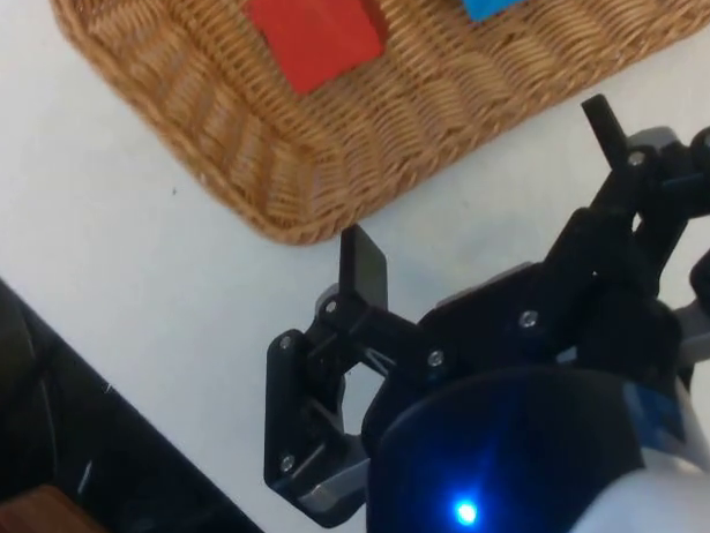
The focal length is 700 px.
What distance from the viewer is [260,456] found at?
589mm

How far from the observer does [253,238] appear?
0.47 metres

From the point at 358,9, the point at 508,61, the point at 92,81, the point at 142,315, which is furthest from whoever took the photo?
the point at 142,315

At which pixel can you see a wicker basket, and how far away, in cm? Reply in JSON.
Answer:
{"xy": [338, 137], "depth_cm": 41.3}

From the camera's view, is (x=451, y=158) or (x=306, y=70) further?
(x=451, y=158)

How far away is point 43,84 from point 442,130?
0.25 m

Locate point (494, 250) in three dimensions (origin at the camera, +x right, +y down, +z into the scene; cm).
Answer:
(9.1, -1.0, 45.4)

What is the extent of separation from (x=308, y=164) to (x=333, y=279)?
9.5cm

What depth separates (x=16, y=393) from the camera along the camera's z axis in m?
1.21

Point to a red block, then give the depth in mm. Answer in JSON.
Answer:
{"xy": [315, 35], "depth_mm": 328}

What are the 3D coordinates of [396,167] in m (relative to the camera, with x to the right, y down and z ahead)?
(0.022, -0.053, 0.374)

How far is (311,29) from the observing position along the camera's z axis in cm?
32.7

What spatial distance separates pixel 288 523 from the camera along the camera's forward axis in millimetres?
631

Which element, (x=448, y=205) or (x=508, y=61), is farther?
(x=448, y=205)

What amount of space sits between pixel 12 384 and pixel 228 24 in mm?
1071

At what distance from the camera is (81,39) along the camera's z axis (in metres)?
0.34

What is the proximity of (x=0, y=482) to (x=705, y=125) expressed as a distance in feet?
4.13

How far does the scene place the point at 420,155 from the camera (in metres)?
0.36

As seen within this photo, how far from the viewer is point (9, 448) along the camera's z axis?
4.016ft
